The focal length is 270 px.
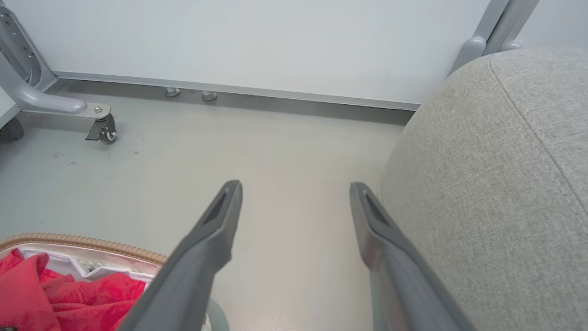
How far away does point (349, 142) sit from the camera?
24.61 inches

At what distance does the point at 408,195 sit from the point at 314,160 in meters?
0.307

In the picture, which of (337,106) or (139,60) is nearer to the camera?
(139,60)

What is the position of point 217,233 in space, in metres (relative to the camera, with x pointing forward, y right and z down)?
(0.082, -0.023, 0.021)

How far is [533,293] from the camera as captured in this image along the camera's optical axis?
0.149 metres

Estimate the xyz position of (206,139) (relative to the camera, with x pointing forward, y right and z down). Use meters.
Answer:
(0.618, -0.202, -0.060)

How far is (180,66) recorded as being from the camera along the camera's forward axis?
0.596 meters

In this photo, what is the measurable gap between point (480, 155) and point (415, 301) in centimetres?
19.3

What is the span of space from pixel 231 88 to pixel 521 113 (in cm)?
54.6

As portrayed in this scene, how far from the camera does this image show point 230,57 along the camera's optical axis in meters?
0.566

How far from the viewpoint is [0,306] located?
0.186 metres

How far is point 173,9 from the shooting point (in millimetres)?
500

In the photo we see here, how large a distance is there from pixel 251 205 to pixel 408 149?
30.5 cm

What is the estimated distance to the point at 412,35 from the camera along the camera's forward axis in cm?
49.6

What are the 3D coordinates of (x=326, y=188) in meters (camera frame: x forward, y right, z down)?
(0.544, 0.066, 0.046)

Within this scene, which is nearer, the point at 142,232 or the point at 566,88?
the point at 566,88

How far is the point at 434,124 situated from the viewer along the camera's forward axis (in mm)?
276

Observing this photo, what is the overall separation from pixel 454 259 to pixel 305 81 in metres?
0.473

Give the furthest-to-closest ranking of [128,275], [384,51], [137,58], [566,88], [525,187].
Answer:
[137,58], [384,51], [128,275], [566,88], [525,187]

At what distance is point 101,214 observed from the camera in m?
0.486

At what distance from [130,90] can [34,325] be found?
2.250 ft

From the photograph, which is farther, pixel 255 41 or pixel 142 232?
pixel 255 41

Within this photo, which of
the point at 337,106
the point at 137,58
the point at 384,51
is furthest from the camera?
the point at 337,106
